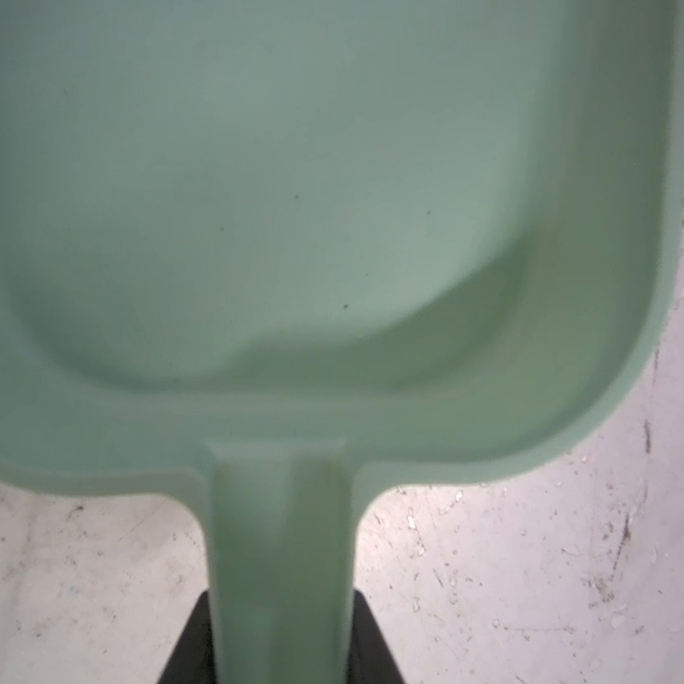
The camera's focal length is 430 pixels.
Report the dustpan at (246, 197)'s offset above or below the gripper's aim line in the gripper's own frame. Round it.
It's 3in up.
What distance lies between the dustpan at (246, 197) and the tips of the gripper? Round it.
Around 3in, I'd say.
